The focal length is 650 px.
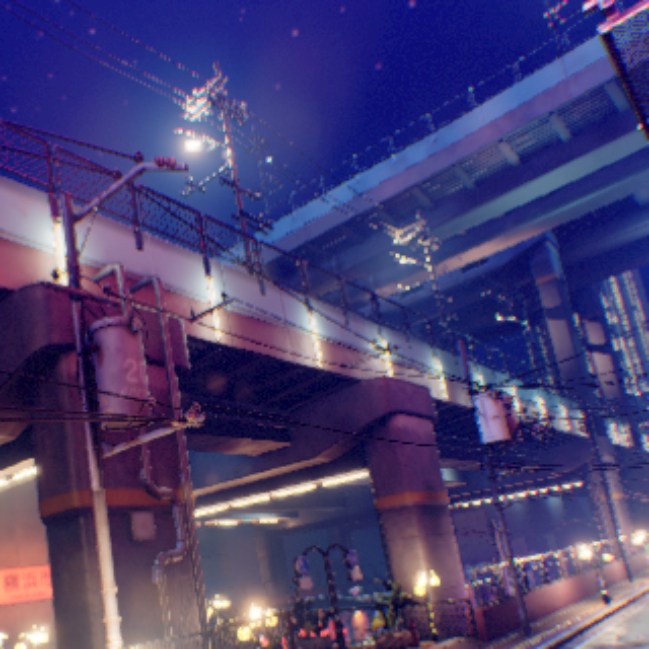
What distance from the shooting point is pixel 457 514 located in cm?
6404

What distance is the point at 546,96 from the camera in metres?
40.1

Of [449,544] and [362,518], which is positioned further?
[362,518]

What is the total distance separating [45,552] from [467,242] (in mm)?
35772

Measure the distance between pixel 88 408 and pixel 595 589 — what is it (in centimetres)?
2946

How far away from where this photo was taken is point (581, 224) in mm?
57698

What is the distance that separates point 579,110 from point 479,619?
29781 millimetres

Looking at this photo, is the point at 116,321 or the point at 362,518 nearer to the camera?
the point at 116,321

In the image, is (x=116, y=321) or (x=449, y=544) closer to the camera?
(x=116, y=321)

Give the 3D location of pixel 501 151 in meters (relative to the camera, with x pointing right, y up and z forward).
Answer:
(9.49, 9.27, 42.13)

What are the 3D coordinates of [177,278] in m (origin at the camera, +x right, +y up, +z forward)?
(-3.92, 1.13, 17.10)

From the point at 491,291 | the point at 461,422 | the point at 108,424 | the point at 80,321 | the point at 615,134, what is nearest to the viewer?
the point at 108,424

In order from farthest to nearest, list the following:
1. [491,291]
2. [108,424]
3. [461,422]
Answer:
1. [491,291]
2. [461,422]
3. [108,424]

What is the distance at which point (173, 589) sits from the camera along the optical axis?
1224cm

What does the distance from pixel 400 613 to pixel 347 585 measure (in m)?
37.6

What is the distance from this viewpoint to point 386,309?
200ft

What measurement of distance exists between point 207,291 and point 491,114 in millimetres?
28486

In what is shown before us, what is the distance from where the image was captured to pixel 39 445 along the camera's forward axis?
12078 millimetres

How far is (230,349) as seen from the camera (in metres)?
18.4

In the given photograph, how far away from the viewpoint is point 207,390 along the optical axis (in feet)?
68.6

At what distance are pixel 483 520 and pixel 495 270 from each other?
23.1m

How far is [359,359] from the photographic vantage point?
74.7 feet

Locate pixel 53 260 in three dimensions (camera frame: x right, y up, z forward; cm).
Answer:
(-590, 138, 1373)
